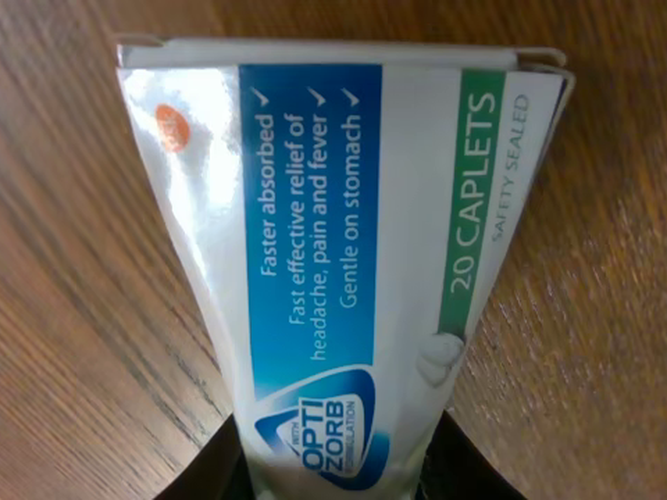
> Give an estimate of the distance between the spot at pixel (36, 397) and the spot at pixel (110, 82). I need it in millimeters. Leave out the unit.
82
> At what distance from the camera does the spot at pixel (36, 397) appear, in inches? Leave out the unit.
4.5
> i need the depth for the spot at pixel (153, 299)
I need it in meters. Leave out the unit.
0.102
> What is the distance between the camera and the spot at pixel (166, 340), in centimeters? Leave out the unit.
10.6
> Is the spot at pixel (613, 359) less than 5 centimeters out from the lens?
No.
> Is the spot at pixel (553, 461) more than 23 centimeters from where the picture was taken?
No.
